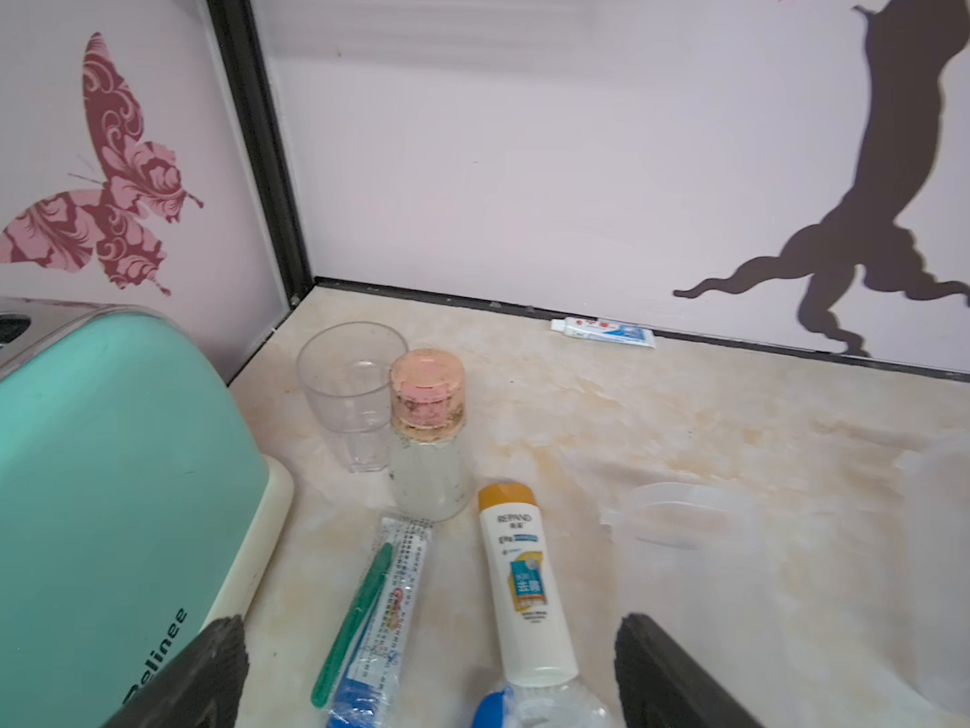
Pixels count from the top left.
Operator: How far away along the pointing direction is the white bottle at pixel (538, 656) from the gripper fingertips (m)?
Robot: 0.099 m
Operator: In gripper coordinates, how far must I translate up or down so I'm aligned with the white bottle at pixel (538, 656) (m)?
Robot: 0.149 m down
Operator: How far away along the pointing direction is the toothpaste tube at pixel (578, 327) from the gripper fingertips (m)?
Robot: 0.394 m
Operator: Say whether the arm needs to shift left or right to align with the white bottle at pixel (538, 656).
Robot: right
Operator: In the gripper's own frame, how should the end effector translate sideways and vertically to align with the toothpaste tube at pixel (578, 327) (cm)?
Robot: 16.4 cm to the right, 7.5 cm down
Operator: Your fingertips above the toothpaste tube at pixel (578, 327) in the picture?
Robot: no
